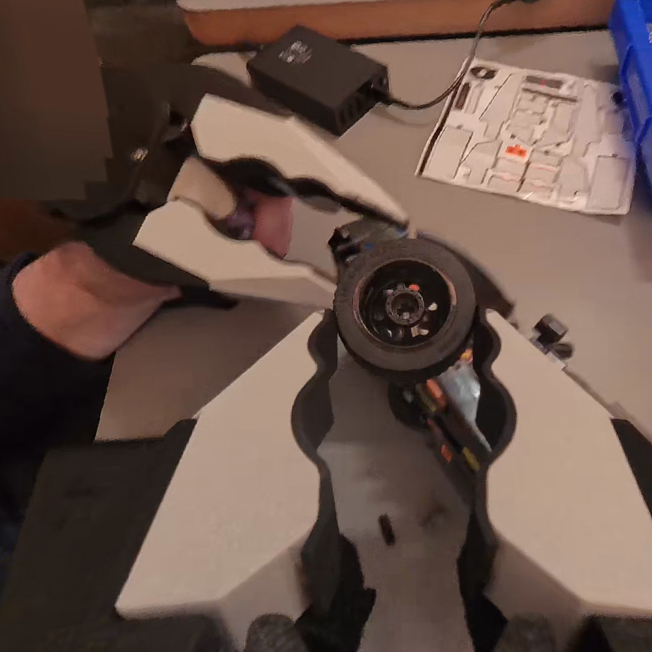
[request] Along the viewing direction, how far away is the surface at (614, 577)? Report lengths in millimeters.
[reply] 57 millimeters from the camera.
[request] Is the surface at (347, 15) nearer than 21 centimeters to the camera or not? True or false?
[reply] False
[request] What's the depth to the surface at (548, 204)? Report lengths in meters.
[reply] Roughly 0.355 meters from the viewpoint.
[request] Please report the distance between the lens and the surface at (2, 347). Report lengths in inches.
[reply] Looks like 13.4 inches.
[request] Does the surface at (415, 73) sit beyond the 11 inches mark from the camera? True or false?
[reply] True
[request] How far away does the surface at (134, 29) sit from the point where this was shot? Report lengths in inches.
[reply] 75.8 inches, roughly.
